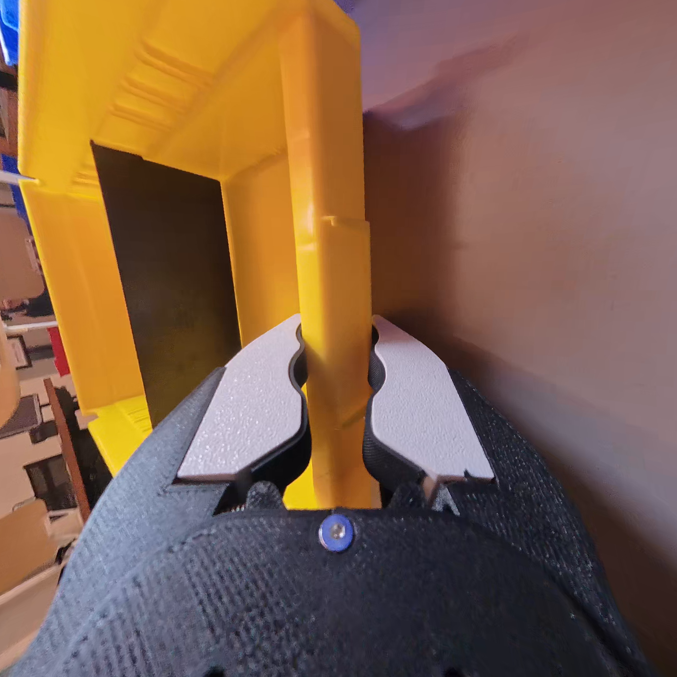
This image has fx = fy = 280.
Could you estimate how far point (157, 132) is from the camera in mm?
147 mm

Checking: how far is the yellow bin at (326, 205) from point (595, 395) in mm?
109 mm

Range to point (595, 395) in mm?
95 mm

